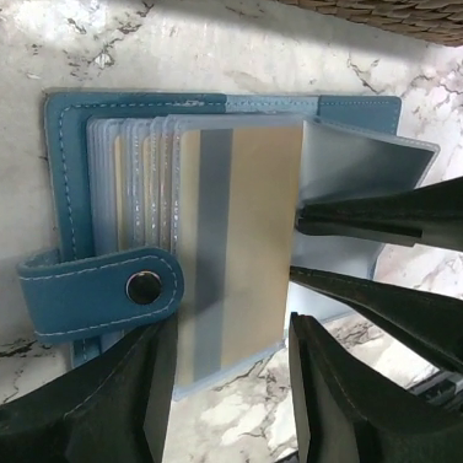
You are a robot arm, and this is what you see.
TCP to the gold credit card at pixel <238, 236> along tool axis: 29 millimetres
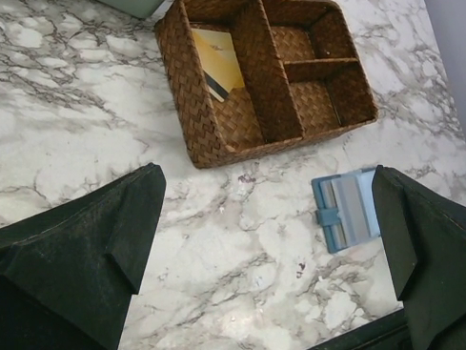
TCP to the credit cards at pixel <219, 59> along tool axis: 300 millimetres
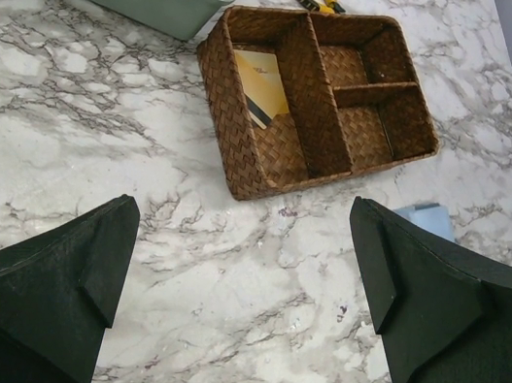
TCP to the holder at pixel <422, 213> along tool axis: 198 millimetres
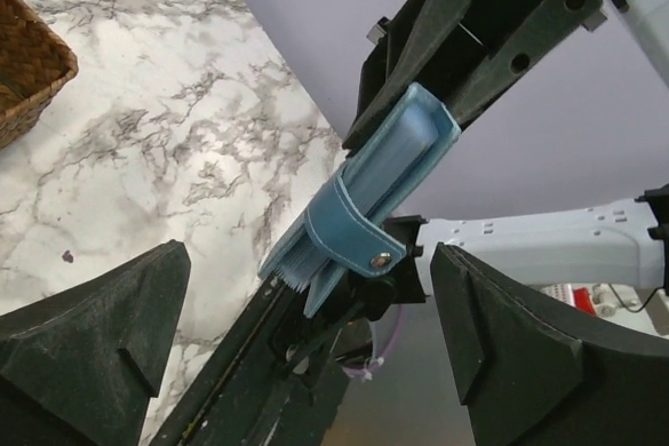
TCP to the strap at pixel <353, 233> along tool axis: 18 millimetres
